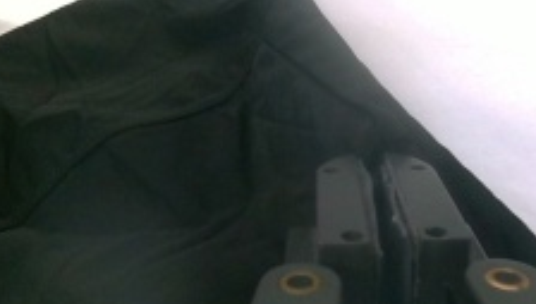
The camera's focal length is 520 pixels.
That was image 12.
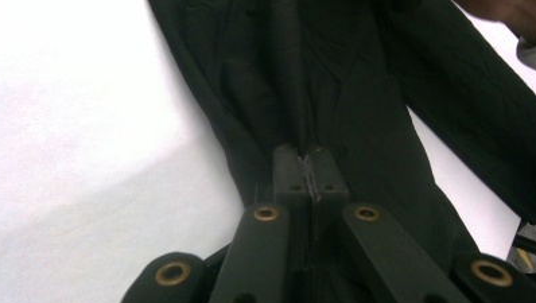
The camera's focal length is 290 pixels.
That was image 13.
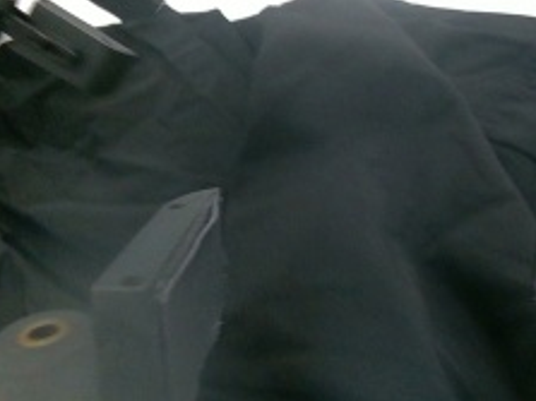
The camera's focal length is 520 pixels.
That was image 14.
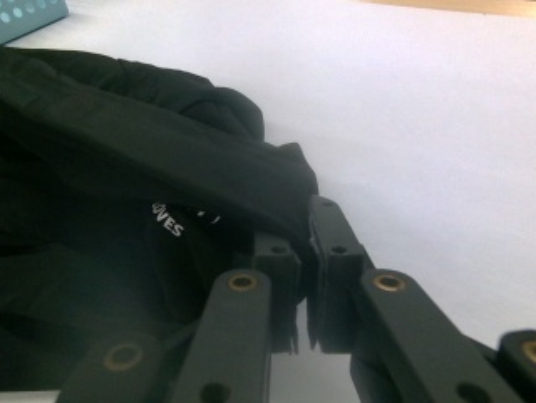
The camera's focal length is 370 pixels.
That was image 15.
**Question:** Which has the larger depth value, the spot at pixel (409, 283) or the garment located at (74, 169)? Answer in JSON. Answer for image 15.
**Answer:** {"value": "garment located at (74, 169)"}

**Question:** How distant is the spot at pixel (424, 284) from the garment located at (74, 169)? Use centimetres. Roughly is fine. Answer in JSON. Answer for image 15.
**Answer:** {"value_cm": 15}

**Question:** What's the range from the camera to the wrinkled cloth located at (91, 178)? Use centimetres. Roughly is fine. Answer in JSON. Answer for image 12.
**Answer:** {"value_cm": 19}

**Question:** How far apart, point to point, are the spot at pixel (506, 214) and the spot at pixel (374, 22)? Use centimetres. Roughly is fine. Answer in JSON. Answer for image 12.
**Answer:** {"value_cm": 12}

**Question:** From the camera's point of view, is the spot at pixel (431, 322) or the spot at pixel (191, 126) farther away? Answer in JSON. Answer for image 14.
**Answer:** {"value": "spot at pixel (191, 126)"}

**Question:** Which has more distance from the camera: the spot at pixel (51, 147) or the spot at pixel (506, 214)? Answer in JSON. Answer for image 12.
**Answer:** {"value": "spot at pixel (51, 147)"}

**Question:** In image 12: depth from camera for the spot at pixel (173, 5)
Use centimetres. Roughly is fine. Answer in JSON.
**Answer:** {"value_cm": 23}

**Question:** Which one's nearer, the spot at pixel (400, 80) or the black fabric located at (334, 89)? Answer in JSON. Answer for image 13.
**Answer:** {"value": "black fabric located at (334, 89)"}

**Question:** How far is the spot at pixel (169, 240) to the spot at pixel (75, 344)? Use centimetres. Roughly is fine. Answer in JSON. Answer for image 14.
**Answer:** {"value_cm": 2}

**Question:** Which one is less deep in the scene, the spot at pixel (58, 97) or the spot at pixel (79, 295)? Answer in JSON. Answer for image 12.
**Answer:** {"value": "spot at pixel (79, 295)"}

